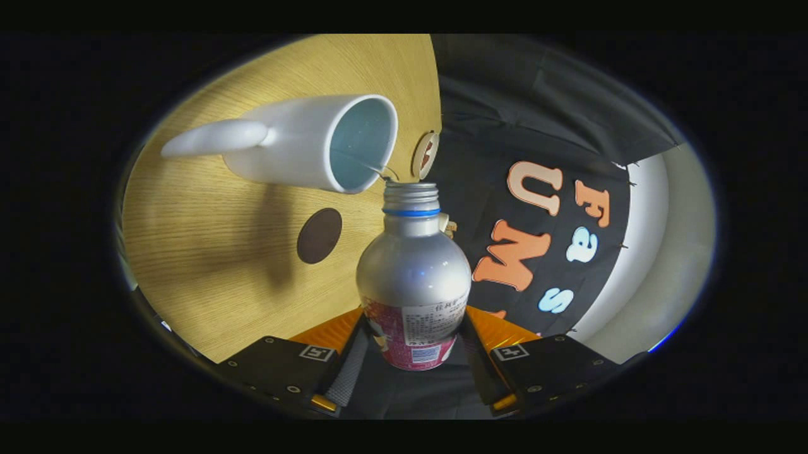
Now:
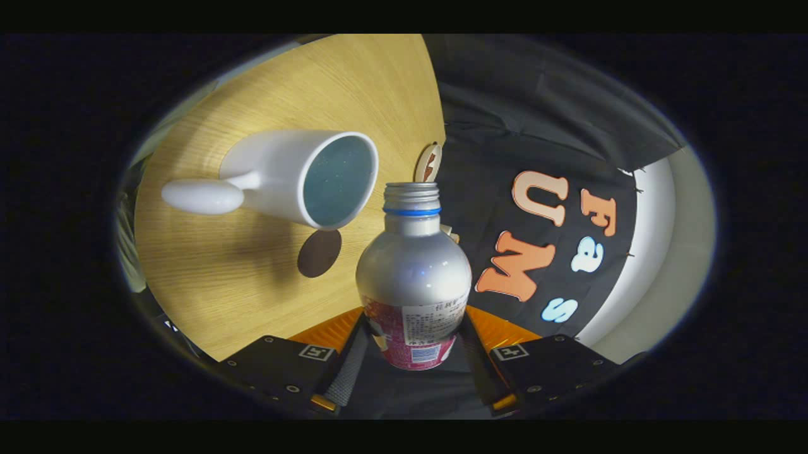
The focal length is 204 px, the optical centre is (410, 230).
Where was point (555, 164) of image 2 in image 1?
[550, 155]
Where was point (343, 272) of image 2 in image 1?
[343, 259]
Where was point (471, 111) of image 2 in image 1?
[468, 103]
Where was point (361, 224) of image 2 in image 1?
[362, 207]
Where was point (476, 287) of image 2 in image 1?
[472, 277]
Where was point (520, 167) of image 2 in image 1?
[515, 157]
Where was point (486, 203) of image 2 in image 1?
[482, 192]
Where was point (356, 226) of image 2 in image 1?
[357, 209]
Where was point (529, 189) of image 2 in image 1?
[524, 179]
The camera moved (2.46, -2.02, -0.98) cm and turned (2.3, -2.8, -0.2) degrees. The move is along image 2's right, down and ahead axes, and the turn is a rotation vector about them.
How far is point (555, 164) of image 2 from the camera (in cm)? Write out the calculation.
Match in image 1: (550, 155)
Lens distortion: too large to triangulate
Depth by eye ≈ 83.6 cm
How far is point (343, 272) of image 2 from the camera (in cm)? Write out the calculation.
Match in image 1: (343, 259)
Lens distortion: too large to triangulate
Depth by eye ≈ 41.8 cm
